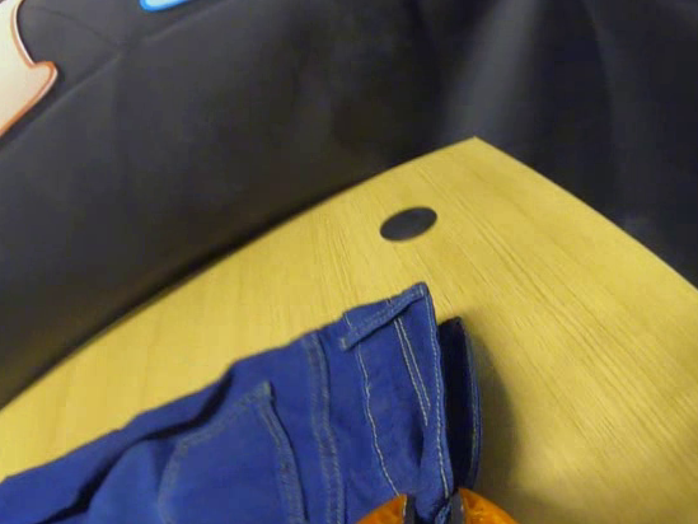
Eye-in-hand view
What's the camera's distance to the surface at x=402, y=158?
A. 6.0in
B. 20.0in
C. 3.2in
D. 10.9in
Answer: B
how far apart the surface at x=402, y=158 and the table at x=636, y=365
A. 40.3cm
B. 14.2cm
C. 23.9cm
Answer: A
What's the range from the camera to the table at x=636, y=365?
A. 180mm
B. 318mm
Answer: A
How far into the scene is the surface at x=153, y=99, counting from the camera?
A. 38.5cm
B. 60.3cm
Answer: A
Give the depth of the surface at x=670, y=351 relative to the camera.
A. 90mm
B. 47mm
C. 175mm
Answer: C
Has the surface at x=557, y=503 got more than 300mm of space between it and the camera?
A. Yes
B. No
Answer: B
